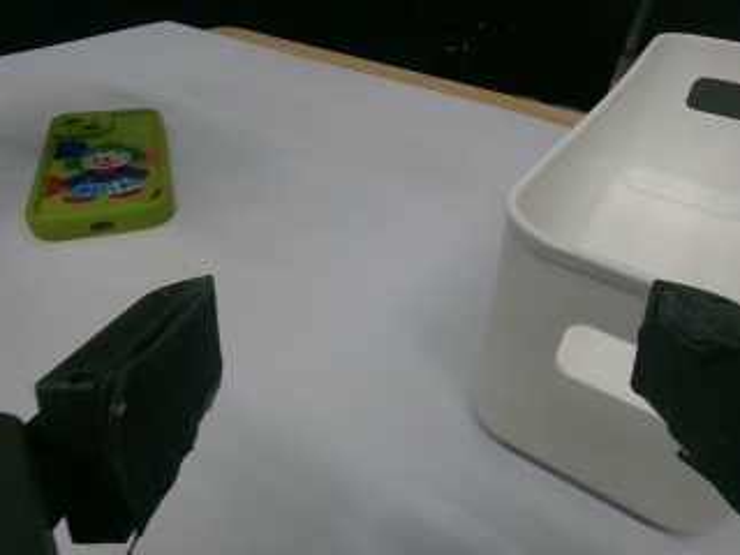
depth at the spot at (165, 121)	40.2 cm.
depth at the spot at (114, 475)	6.1 cm.
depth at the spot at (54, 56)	51.1 cm.
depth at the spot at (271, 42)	63.8 cm.
